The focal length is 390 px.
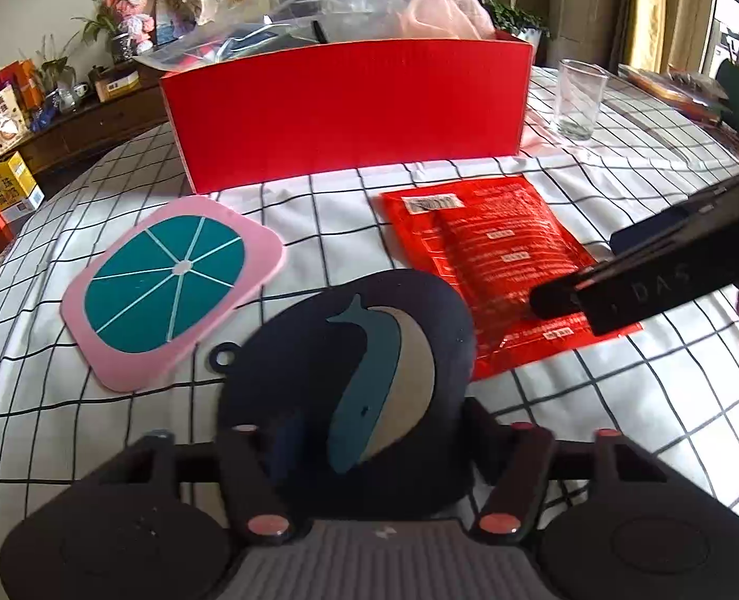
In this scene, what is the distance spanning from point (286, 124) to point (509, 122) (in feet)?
0.580

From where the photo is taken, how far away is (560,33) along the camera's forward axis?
4.507 feet

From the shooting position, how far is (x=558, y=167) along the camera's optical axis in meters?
0.300

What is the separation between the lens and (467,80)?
0.255 meters

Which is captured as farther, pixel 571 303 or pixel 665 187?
pixel 665 187

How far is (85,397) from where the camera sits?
176 millimetres

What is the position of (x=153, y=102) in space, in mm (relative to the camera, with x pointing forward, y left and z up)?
(1329, 911, 835)

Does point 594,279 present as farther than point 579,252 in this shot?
No

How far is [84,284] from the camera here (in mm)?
240

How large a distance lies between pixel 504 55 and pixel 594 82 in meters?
0.139

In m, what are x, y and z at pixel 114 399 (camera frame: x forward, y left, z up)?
(0.176, 0.138, -0.052)

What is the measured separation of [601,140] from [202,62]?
1.338 ft

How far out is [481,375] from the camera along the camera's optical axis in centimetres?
17.4

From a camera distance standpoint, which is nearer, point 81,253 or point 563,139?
point 81,253

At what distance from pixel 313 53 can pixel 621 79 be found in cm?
59.1

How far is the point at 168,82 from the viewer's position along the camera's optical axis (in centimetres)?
22.3

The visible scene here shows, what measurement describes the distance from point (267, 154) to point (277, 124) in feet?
0.089

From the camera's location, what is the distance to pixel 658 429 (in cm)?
14.4

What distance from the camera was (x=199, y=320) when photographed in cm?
20.9

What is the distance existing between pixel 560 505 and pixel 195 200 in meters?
0.317

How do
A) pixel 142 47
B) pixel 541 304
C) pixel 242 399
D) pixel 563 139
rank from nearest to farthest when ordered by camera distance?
pixel 242 399 < pixel 541 304 < pixel 563 139 < pixel 142 47

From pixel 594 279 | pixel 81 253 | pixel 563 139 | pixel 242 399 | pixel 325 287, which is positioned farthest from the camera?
pixel 563 139

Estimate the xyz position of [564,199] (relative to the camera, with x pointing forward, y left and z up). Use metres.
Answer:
(0.272, -0.150, 0.079)
